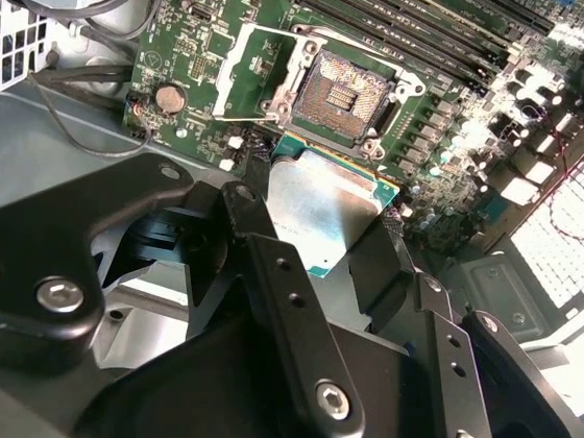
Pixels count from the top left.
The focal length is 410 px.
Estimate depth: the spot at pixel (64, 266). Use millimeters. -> 67 millimeters
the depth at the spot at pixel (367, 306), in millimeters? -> 132 millimeters
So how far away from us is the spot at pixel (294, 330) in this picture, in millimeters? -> 73 millimeters
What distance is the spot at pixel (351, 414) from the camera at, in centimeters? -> 6.3 centimeters
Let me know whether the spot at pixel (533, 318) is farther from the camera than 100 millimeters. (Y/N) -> Y
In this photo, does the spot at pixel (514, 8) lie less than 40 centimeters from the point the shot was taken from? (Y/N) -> Y
